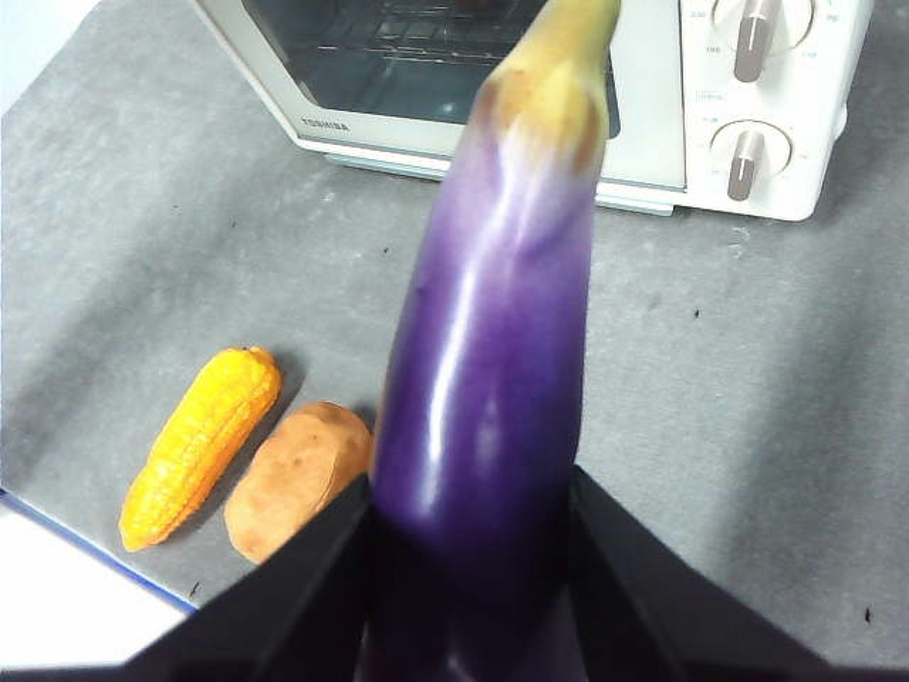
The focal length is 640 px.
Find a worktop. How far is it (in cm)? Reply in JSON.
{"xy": [739, 370], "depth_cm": 34.2}
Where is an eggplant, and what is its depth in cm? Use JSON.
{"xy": [490, 385], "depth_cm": 9.4}
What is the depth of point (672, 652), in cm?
6.7
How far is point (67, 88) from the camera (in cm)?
70.0
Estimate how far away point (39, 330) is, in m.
0.526
